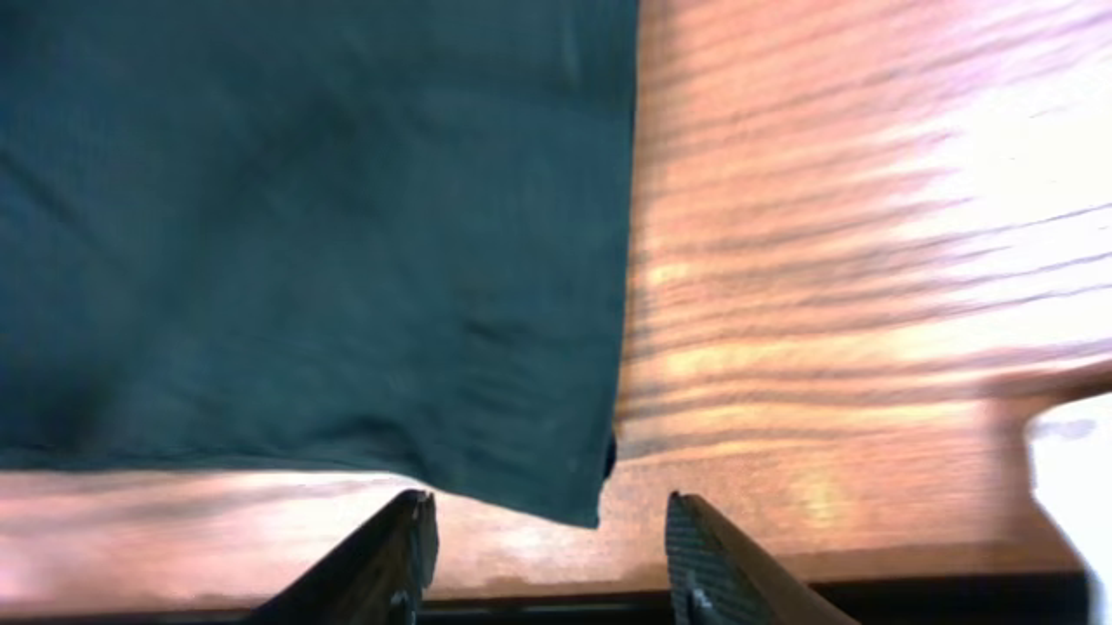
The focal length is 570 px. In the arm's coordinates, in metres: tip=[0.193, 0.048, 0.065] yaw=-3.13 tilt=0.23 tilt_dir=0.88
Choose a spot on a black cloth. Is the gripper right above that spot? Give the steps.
Black cloth: pixel (315, 176)
Going straight down, the gripper lands at: (594, 276)
Offset right in the picture ≈ -0.079 m
Offset up in the picture ≈ 0.025 m
Picture right, in the arm's axes = (cos(yaw), sin(yaw)) = (cos(-3.13), sin(-3.13)) = (-1.000, -0.012)
Picture up, in the arm's axes = (-sin(yaw), cos(yaw)) = (0.012, -1.000)
Move = offset right · picture right + offset up · picture up = -0.079 · (-1.000, -0.012) + 0.025 · (0.012, -1.000) = (0.079, -0.024) m
Target = tip + move = (0.193, 0.048) + (0.079, -0.024) = (0.272, 0.024) m
Length of the move = √(0.079² + (-0.024)²) = 0.083 m
Lined up (within 0.02 m)? 0.083 ≥ 0.02, so no
